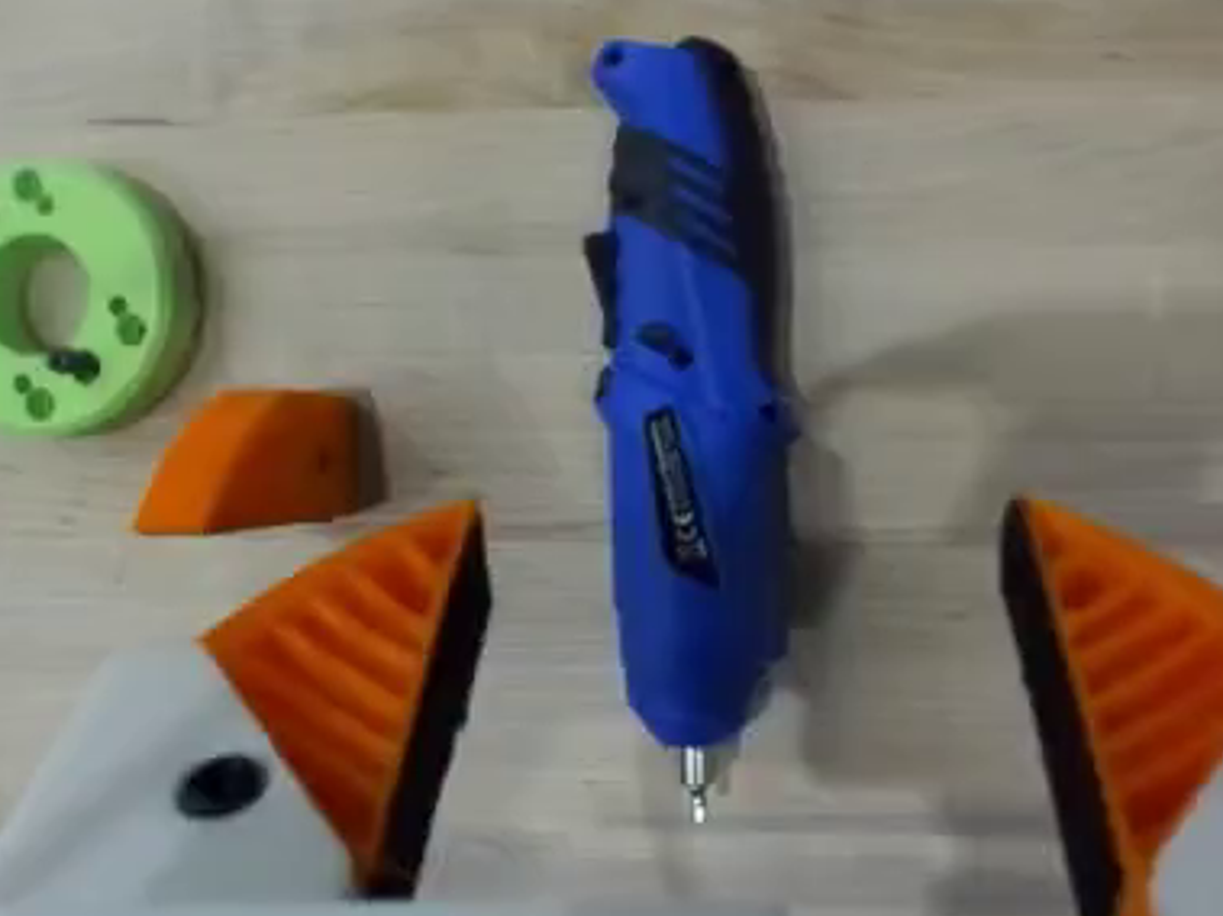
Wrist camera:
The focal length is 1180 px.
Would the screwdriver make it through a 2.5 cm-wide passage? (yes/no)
no
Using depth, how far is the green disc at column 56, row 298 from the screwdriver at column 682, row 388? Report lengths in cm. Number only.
22.1
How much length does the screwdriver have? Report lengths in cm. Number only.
21.4
